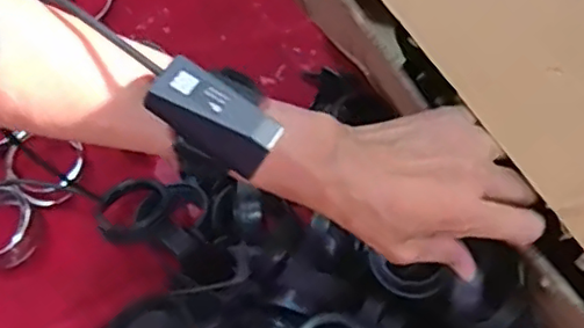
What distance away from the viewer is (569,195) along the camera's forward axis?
377 mm

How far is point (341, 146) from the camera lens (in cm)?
40.3

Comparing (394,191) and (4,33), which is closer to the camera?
(4,33)

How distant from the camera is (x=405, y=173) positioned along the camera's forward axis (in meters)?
0.398

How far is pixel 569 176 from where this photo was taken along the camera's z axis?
0.376 meters

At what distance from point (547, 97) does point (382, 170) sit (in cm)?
10.1

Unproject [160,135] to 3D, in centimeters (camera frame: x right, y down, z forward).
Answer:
(-7.4, -1.6, 37.5)

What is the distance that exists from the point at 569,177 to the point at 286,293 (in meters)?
0.281

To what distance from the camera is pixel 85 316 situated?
62.3 centimetres

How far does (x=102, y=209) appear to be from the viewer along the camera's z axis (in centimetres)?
62.9

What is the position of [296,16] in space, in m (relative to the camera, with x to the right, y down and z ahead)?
(0.005, -0.155, 0.703)

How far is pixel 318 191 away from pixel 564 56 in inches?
6.09

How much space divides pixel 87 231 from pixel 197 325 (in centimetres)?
15.3

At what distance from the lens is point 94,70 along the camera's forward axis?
0.358 meters

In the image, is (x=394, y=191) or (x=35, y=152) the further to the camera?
(x=35, y=152)

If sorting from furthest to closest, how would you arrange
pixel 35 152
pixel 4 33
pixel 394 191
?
pixel 35 152 → pixel 394 191 → pixel 4 33

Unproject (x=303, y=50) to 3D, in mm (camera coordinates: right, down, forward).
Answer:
(12, -119, 700)

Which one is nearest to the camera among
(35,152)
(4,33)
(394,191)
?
(4,33)

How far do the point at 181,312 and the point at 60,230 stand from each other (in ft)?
0.505

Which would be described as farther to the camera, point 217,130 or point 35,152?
point 35,152

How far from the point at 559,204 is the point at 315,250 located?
11.44 inches

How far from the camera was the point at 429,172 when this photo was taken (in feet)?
1.298

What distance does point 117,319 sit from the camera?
614 millimetres
